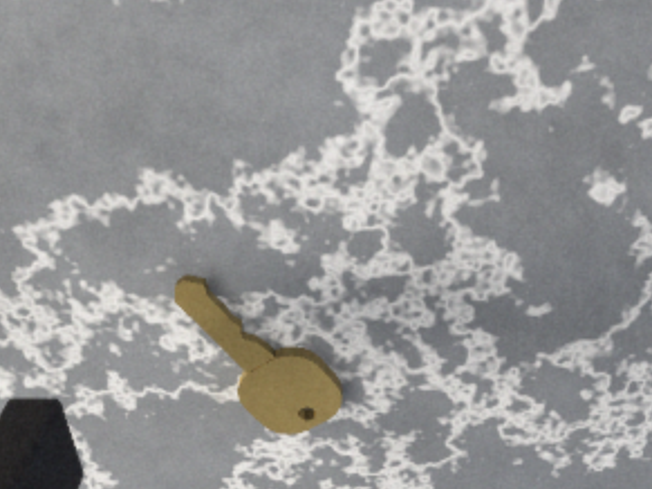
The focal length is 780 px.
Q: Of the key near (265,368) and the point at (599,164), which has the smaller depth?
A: point at (599,164)
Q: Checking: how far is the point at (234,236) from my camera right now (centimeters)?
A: 16.0
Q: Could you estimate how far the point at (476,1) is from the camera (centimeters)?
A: 13.3
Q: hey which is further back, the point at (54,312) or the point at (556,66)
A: point at (54,312)
